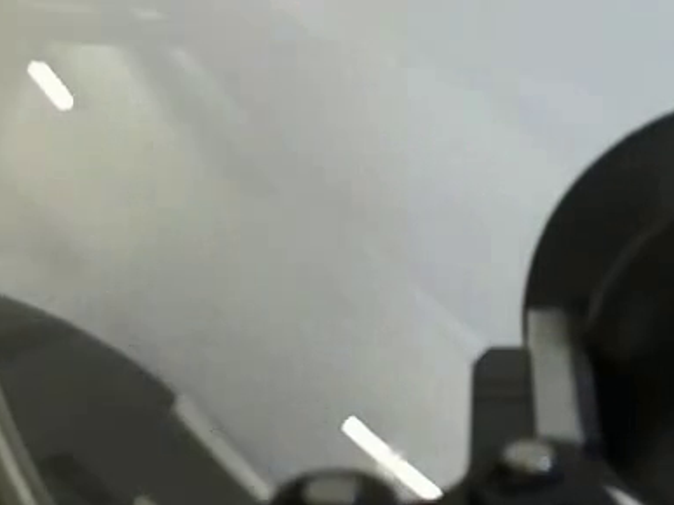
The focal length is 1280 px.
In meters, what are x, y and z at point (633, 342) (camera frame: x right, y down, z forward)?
(0.035, 0.011, 0.149)

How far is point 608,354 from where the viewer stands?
0.15m

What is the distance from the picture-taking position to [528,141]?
0.32m

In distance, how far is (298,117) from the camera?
0.32 metres

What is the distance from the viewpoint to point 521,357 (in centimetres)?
15.6

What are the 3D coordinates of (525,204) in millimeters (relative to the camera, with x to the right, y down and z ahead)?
(48, -12, 320)

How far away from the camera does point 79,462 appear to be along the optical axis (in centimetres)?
22.5

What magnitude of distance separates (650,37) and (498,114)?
4.3cm

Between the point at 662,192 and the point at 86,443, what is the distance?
0.12m

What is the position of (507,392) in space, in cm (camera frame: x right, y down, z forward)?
(2.0, 1.6, 14.7)

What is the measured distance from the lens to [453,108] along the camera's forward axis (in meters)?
0.32

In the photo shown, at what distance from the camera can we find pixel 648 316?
148 mm

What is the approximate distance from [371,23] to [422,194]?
44 millimetres

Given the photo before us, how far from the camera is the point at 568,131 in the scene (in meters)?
0.32

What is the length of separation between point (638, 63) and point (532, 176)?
0.04m

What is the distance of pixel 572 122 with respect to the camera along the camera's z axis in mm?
317
